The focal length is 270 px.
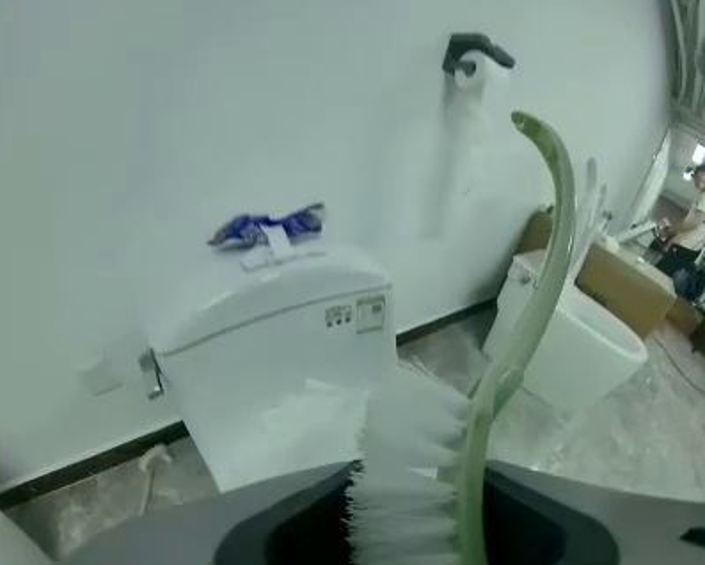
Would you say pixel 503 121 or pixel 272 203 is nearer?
pixel 272 203

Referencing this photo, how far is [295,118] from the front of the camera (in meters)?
0.520

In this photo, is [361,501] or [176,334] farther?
[176,334]

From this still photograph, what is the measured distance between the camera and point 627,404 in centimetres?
87.2

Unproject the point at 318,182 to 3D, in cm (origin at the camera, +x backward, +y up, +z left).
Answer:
(-61.8, 22.8, 8.0)

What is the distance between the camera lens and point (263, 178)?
0.554m

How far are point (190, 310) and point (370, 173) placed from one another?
521mm

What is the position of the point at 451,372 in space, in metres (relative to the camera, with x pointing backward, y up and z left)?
(-1.052, -0.384, -0.424)

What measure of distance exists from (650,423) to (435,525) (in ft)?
5.951

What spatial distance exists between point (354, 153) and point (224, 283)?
0.442 meters

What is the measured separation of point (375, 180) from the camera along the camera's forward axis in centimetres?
68.4

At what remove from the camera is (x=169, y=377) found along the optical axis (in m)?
0.303

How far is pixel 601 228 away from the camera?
92.3 cm

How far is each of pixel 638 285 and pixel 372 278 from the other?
123.0cm

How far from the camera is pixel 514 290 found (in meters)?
0.954

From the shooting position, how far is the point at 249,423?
0.394 meters

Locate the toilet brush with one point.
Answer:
(466, 501)

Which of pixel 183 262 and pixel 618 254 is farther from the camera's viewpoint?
pixel 618 254
